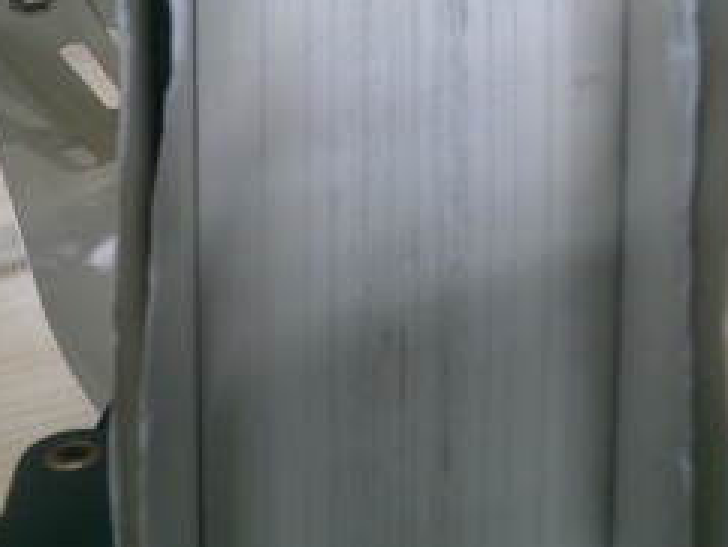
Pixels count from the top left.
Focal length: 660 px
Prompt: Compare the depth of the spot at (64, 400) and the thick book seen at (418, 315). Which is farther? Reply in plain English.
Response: I think the spot at (64, 400).

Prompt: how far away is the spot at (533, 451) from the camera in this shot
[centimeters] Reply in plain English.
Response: 6.1 centimetres, roughly.

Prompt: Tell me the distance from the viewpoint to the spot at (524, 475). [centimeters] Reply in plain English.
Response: That's 6.1 centimetres.

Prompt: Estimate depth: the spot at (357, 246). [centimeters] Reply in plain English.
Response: It's about 5.9 centimetres away.

